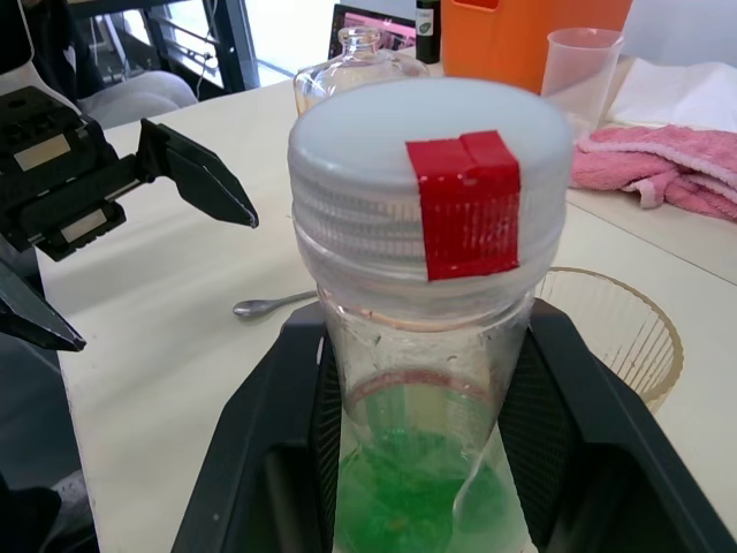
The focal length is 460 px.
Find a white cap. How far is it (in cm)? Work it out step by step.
Location: (372, 250)
Edges: (294, 196), (564, 189)
Size in pixels = sqrt((564 - 294)**2 + (196 - 189)**2) = 270 px
Physical size ~ 3.5 cm
Depth = focal length * physical size / size in pixels = 460 * 3.5 / 270 = 6.0 cm
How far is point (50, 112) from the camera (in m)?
0.172
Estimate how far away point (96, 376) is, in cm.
26.5
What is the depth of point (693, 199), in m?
0.367
